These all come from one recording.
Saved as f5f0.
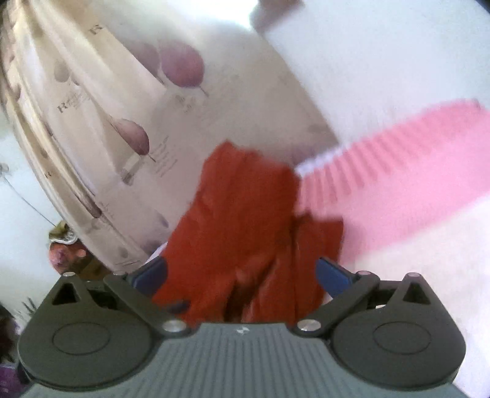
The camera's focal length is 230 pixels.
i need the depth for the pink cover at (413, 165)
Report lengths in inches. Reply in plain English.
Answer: Its depth is about 10.2 in.
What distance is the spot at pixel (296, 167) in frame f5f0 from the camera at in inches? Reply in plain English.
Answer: Roughly 21.3 in.
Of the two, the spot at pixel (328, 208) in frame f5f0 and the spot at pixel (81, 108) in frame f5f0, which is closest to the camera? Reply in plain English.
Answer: the spot at pixel (328, 208) in frame f5f0
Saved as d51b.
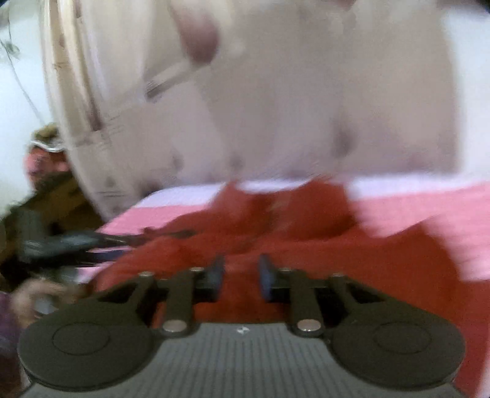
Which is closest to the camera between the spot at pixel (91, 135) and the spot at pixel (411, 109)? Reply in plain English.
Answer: The spot at pixel (411, 109) is the nearer one.
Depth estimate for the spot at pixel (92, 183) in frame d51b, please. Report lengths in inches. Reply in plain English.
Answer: It's roughly 36.6 in from the lens.
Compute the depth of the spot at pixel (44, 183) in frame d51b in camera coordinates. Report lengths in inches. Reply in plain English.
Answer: Somewhere near 32.0 in.
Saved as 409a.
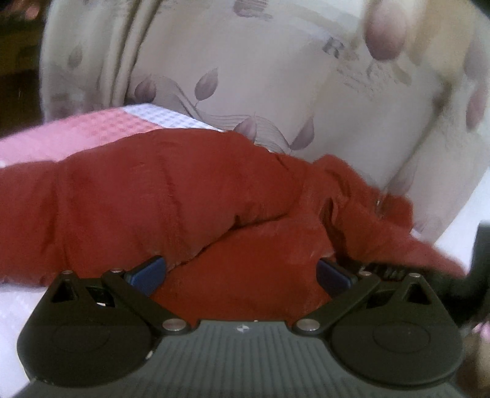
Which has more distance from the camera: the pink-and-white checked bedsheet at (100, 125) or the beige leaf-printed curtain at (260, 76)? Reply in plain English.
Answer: The beige leaf-printed curtain.
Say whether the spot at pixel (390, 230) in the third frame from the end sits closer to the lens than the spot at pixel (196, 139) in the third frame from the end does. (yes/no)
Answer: yes
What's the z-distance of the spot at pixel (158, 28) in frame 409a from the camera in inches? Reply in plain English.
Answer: The spot at pixel (158, 28) in frame 409a sits about 14.9 in away.
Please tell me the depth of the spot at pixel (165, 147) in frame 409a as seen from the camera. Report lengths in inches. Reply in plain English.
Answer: The depth is 7.9 in.
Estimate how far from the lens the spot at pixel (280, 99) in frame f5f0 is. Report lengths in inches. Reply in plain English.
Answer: Close to 17.9 in.
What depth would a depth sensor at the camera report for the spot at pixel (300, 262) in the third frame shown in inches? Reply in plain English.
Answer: I'd say 7.6 in.
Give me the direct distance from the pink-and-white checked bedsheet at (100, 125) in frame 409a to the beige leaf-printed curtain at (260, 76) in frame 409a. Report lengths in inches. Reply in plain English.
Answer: Roughly 13.4 in in a straight line.
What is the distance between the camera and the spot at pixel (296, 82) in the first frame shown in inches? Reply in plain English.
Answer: Looks like 16.8 in.
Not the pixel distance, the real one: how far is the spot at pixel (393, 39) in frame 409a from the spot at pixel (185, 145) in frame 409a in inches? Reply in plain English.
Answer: Roughly 16.3 in.
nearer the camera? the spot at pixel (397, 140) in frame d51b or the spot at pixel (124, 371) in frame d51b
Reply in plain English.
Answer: The spot at pixel (124, 371) in frame d51b, it seems.
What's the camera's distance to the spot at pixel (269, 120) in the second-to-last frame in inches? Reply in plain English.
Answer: It's 16.4 in away.
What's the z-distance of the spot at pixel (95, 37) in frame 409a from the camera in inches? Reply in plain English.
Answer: 17.4 in from the camera.
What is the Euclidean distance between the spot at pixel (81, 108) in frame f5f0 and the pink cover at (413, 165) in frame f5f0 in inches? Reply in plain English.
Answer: About 40.3 in, straight-line.
